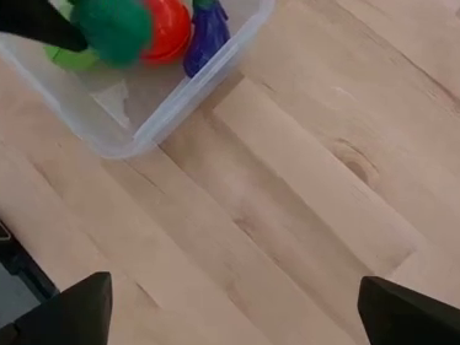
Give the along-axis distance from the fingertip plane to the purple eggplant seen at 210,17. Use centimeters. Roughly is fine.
25 cm.

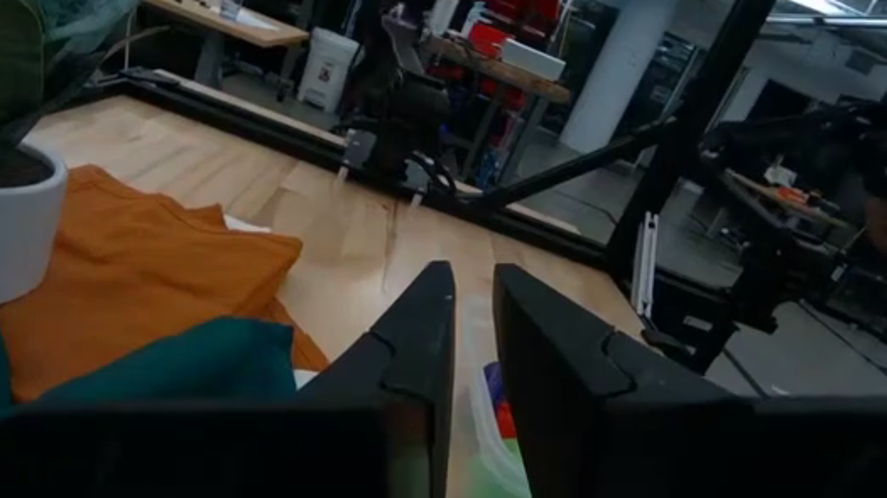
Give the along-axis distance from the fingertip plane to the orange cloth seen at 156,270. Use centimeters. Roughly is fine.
24 cm.

